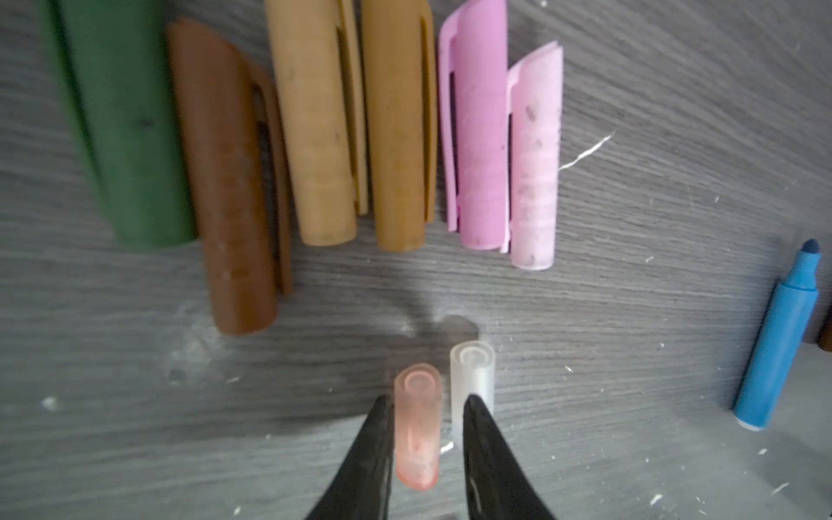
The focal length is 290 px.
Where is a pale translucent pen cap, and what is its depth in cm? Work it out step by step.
Pixel: (472, 354)
Endpoints: (451, 394), (493, 393)
Span in pixels = √((493 − 451)² + (394 − 393)²) = 42 px
True span ≈ 1.5 cm
Distance from the camera = focal length × true span ÷ span in pixels = 290 × 1.5 ÷ 42 = 10.4 cm
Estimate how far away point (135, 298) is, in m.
0.07
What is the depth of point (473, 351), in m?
0.10
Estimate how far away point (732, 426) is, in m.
0.21
